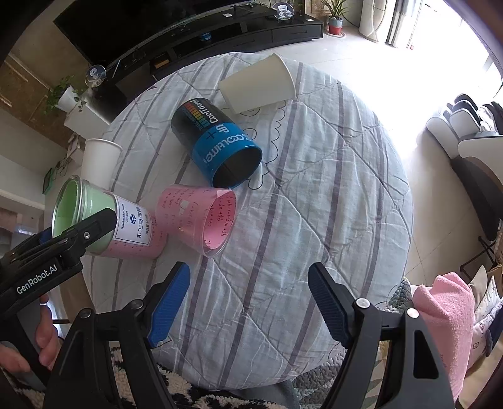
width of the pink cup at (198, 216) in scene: 5.7 cm
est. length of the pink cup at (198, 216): 8.3 cm
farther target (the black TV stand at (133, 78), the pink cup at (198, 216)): the black TV stand
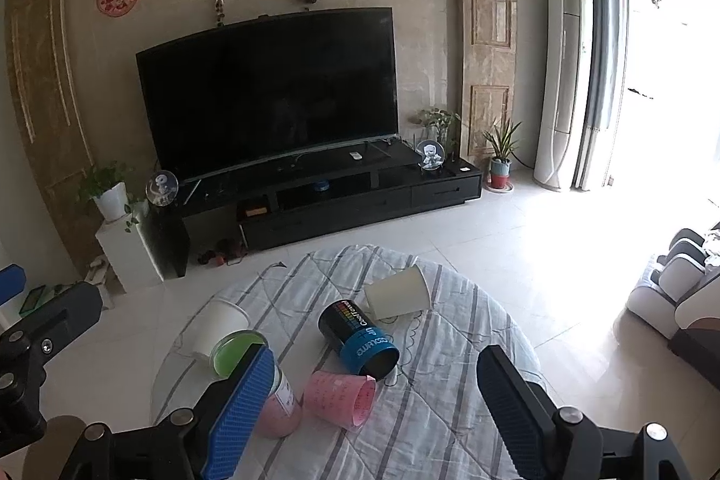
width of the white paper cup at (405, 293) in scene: 5.9 cm
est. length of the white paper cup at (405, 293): 8.8 cm
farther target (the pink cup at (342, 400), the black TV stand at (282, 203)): the black TV stand
